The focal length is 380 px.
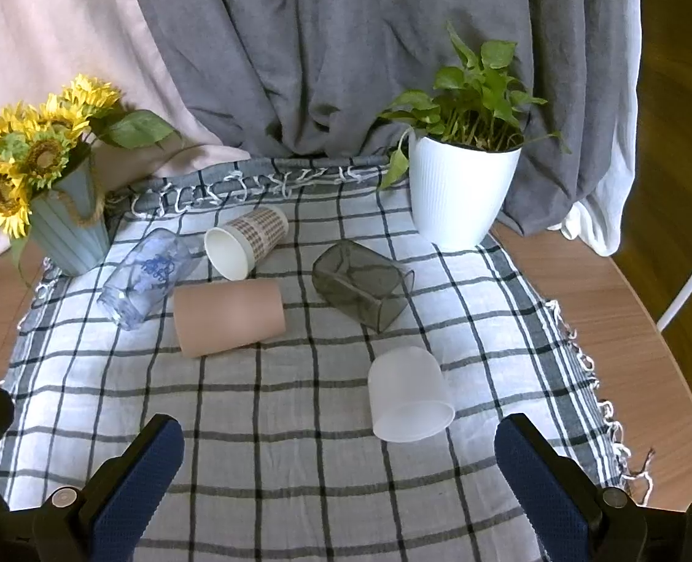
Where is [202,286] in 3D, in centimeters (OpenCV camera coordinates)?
(-14.1, 0.4, 35.5)

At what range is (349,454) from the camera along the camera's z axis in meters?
0.305

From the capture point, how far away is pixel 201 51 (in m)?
0.421

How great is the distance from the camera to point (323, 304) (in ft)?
1.408

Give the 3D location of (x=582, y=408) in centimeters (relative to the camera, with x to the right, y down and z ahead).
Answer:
(24.7, 12.7, 32.1)

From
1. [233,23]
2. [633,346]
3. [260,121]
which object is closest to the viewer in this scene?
[633,346]

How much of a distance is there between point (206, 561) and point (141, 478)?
0.804ft

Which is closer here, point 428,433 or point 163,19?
point 428,433

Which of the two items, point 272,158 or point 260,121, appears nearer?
point 260,121

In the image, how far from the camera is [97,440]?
0.983 ft

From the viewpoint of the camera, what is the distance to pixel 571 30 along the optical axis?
325mm

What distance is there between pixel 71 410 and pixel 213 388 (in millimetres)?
178

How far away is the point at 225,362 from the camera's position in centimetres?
37.1

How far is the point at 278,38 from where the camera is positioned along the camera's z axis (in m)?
0.437

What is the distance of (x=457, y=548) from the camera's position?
240 mm

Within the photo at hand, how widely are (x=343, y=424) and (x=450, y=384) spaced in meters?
0.112

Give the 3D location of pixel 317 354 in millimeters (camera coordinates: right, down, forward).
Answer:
(-29, 75, 380)

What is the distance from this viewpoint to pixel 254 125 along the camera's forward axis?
529 millimetres

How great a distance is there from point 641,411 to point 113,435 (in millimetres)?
577

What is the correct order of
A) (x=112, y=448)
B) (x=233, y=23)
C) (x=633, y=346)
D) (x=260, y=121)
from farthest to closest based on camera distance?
1. (x=260, y=121)
2. (x=233, y=23)
3. (x=633, y=346)
4. (x=112, y=448)

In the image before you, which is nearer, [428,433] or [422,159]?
[428,433]

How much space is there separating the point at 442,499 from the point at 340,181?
0.479 meters

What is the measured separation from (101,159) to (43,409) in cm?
38.8
